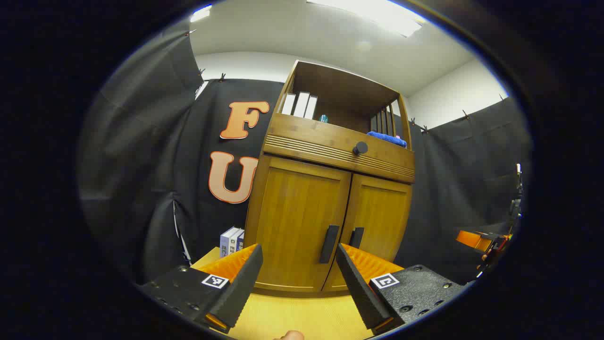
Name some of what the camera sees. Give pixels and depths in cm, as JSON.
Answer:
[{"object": "round knob", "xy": [360, 148], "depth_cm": 41.6}, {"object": "cabinet", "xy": [331, 189], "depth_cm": 43.1}]

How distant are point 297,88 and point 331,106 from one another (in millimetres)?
258

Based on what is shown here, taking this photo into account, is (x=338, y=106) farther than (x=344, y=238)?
Yes

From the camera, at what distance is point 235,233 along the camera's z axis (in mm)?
547

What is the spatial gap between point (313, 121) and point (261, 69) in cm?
120.0

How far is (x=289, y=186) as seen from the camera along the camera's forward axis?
16.37 inches

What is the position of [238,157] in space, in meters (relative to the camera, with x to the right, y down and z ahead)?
(-0.360, -0.097, 0.810)

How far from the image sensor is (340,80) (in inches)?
25.91

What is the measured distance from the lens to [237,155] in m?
0.81

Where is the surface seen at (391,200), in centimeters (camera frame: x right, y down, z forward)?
(31.7, 11.3, 44.8)

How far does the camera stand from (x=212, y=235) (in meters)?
0.79

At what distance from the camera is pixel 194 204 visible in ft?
2.53

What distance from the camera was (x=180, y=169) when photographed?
0.70 m

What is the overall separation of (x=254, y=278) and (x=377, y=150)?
510 mm

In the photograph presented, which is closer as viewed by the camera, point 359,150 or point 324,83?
point 359,150

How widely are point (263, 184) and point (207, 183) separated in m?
0.60

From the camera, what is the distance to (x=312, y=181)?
1.397 ft

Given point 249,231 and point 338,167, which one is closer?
point 249,231
